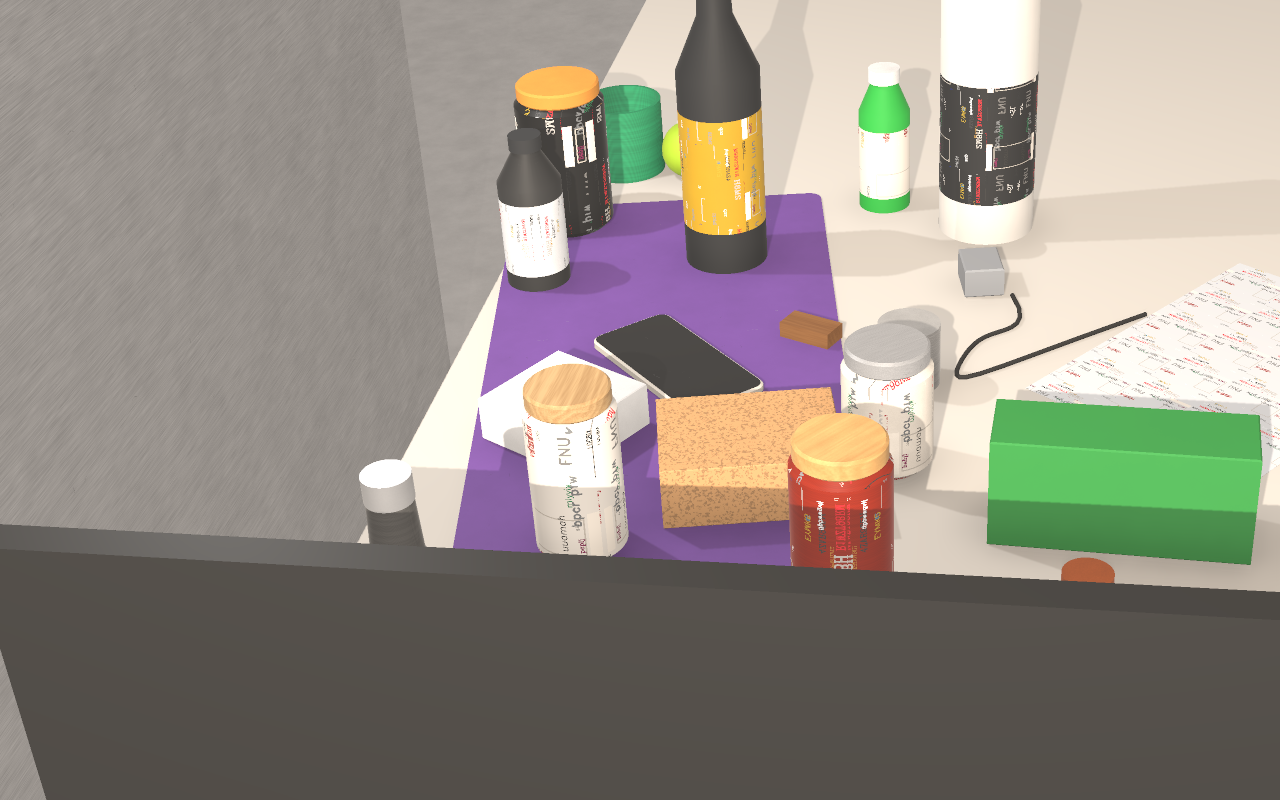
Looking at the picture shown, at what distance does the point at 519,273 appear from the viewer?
1.756m

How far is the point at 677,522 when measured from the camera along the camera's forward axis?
1416 millimetres

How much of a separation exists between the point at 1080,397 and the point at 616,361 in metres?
0.387

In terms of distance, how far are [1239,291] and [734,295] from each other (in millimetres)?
443

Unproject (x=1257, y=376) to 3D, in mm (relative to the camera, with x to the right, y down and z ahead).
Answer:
(500, -19, 1548)

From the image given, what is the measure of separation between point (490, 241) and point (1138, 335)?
5.925ft

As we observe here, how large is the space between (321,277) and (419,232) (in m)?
0.382

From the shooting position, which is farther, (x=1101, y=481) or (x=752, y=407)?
(x=752, y=407)

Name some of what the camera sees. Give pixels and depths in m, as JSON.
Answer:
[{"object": "bottle", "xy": [532, 216], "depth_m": 1.721}, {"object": "jar", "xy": [571, 139], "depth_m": 1.796}]

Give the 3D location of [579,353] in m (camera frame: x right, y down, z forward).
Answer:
(-0.052, -0.040, 1.656)

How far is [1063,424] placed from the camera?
52.94 inches

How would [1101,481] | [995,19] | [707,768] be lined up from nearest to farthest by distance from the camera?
1. [707,768]
2. [1101,481]
3. [995,19]

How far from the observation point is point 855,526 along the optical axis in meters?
1.225

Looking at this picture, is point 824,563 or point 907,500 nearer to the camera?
point 824,563

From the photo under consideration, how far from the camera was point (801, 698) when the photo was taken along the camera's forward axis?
87.5 cm

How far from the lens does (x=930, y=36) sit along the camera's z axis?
225.4 cm

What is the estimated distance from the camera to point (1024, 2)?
166.8 centimetres

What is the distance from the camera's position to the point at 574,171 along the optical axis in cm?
181.3
